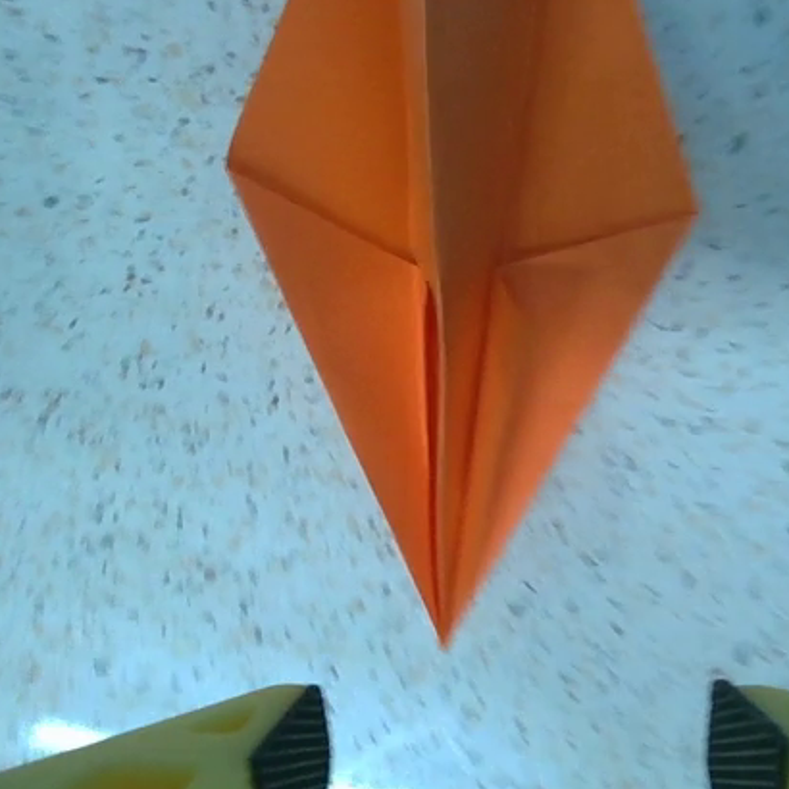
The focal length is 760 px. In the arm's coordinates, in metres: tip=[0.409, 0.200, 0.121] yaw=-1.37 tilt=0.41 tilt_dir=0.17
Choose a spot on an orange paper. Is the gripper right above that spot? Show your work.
Orange paper: pixel (457, 166)
Going straight down, the gripper lands at: (512, 552)
Gap right in the image ≈ -0.010 m
Gap up in the image ≈ 0.090 m
Image right, in the arm's axes = (cos(yaw), sin(yaw)) = (cos(-1.37), sin(-1.37)) = (0.199, -0.980)
Image up, in the arm's axes = (-sin(yaw), cos(yaw)) = (0.980, 0.199)
Move = gap right × image right + gap up × image up = -0.010 × (0.199, -0.980) + 0.090 × (0.980, 0.199) = (0.086, 0.028) m
Target = tip + move = (0.409, 0.200) + (0.086, 0.028) = (0.495, 0.228) m
Distance to move = √(0.086² + 0.028²) = 0.090 m
Lined up (within 0.02 m)? 0.090 ≥ 0.02, so no
